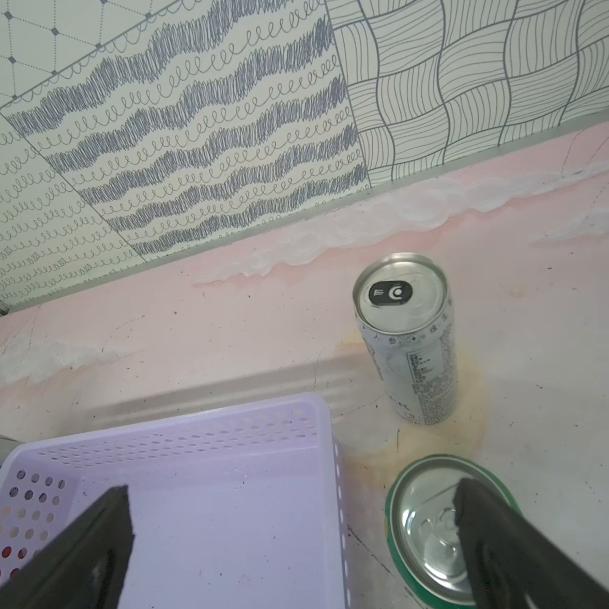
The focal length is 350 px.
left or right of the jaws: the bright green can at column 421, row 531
right
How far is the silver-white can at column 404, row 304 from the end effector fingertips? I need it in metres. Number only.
0.131
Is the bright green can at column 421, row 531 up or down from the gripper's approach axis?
down
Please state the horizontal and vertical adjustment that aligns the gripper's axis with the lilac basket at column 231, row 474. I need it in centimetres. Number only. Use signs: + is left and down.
5.9, 19.9
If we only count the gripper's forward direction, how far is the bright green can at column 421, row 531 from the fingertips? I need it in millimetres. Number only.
40
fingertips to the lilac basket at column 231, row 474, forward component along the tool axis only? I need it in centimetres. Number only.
16.7
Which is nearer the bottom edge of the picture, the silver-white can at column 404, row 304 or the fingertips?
the fingertips
